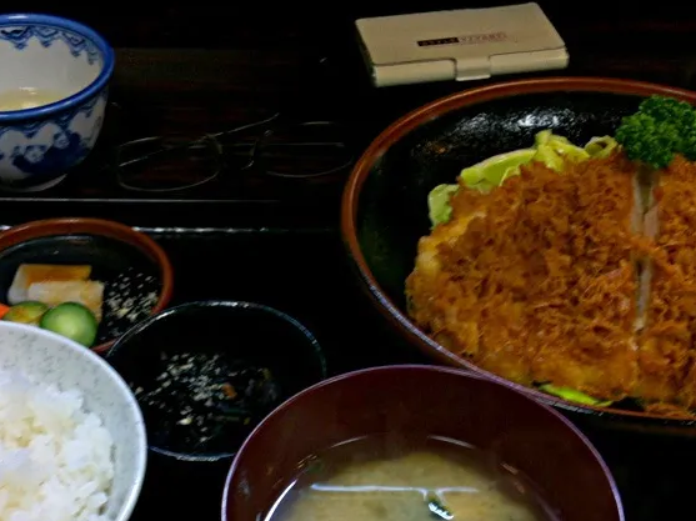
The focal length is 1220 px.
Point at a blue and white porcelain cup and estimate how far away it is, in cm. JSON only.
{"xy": [13, 96], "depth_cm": 56.3}
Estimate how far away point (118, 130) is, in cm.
56.6
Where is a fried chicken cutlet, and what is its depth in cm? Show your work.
Position in the image: (537, 279)
Opposite edges: (447, 346), (632, 204)
Apparent size = √((632 − 447)² + (346 − 204)²) = 233 px
Actual size ≈ 8.4 cm
Depth = focal length × actual size ÷ apparent size = 1220 × 8.4 ÷ 233 = 44.0 cm
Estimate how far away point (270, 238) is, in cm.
49.5
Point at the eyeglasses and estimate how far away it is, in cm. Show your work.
Position in the image: (233, 155)
Opposite edges: (113, 168), (350, 145)
Apparent size = √((350 − 113)² + (168 − 145)²) = 238 px
Actual size ≈ 10.7 cm
Depth = focal length × actual size ÷ apparent size = 1220 × 10.7 ÷ 238 = 54.8 cm
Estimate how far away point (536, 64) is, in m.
0.58
